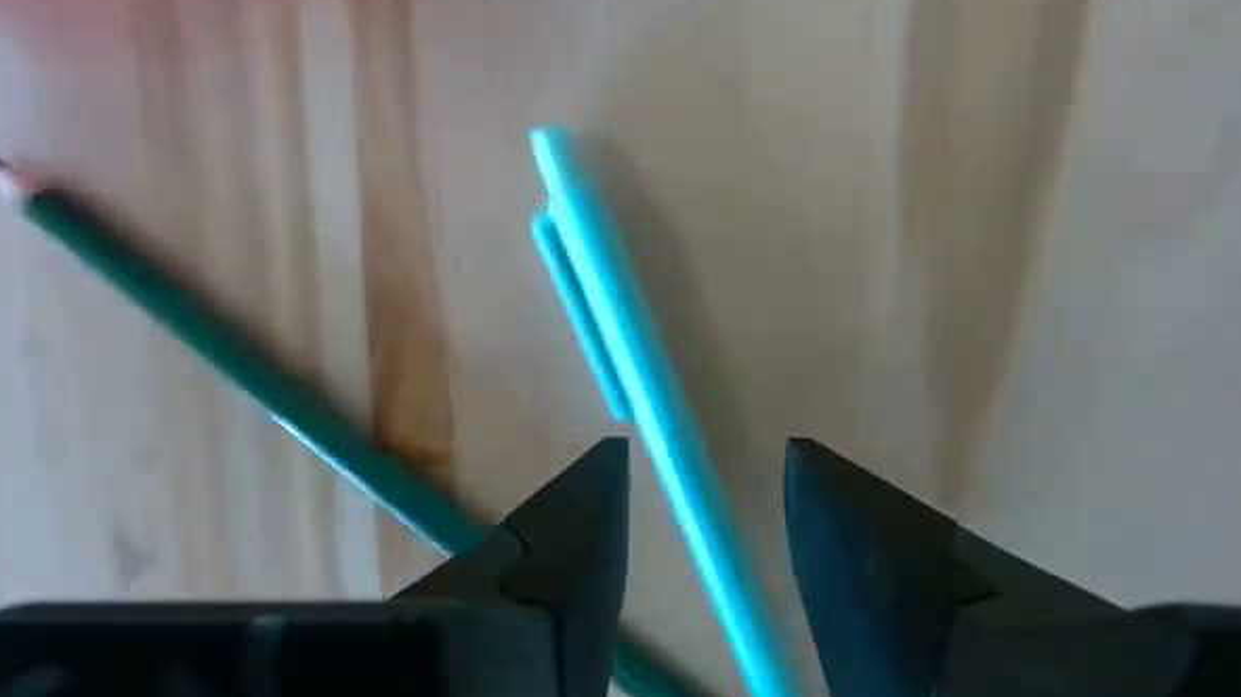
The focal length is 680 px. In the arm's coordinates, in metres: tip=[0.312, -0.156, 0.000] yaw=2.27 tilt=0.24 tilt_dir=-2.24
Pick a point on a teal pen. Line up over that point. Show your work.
Teal pen: pixel (651, 425)
Going straight down, the gripper lands at: (716, 455)
Offset right in the picture ≈ -0.012 m
Offset up in the picture ≈ 0.006 m
Picture right, in the arm's axes = (cos(yaw), sin(yaw)) = (cos(2.27), sin(2.27)) = (-0.644, 0.765)
Picture up, in the arm's axes = (-sin(yaw), cos(yaw)) = (-0.765, -0.644)
Move = offset right × picture right + offset up × picture up = -0.012 × (-0.644, 0.765) + 0.006 × (-0.765, -0.644) = (0.003, -0.013) m
Target = tip + move = (0.312, -0.156) + (0.003, -0.013) = (0.315, -0.169) m
Distance to move = √(0.003² + (-0.013)²) = 0.013 m
Lined up already (within 0.02 m)? 0.013 < 0.02, so yes
